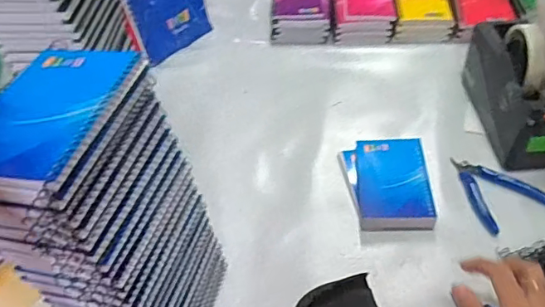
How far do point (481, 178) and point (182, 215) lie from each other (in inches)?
14.15

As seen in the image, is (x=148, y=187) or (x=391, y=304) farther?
(x=391, y=304)

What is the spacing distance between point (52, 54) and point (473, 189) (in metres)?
0.45

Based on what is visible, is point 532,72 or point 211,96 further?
point 211,96

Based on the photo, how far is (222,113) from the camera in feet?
2.40

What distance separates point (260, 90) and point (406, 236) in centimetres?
32.8

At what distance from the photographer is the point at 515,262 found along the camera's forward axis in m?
0.42

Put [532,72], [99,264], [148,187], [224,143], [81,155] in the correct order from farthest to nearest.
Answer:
[224,143] → [532,72] → [148,187] → [99,264] → [81,155]

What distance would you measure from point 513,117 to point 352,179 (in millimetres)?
203

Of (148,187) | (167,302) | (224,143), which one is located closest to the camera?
(148,187)

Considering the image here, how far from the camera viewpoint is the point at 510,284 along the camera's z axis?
40.3 centimetres

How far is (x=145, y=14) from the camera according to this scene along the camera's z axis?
77.9 cm

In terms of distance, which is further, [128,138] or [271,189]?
[271,189]

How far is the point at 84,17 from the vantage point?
520 millimetres

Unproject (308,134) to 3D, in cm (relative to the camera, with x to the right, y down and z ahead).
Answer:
(5.0, -2.4, 70.6)

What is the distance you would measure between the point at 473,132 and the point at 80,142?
0.51 m

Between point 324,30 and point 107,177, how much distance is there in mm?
549

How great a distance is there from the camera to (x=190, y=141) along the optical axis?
68.6cm

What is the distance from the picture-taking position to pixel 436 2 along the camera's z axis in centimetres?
80.6

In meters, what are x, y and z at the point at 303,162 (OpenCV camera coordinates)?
(0.040, 0.013, 0.658)

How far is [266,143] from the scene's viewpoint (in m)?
0.70

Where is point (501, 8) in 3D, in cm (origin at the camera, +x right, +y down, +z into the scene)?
(34.9, -21.8, 79.2)

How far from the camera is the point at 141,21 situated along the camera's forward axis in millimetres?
776
